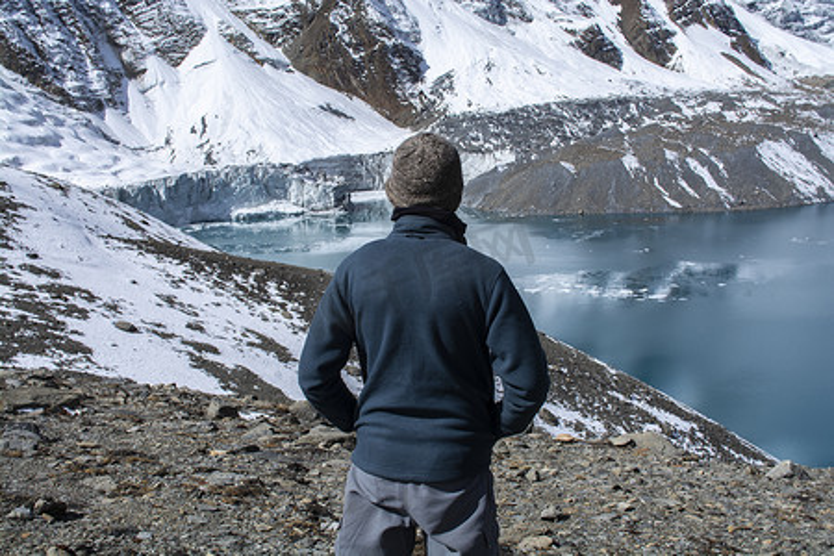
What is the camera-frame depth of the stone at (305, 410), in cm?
669.1
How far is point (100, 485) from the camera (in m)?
3.973
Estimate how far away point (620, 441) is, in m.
6.383
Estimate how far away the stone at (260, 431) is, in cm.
567.2
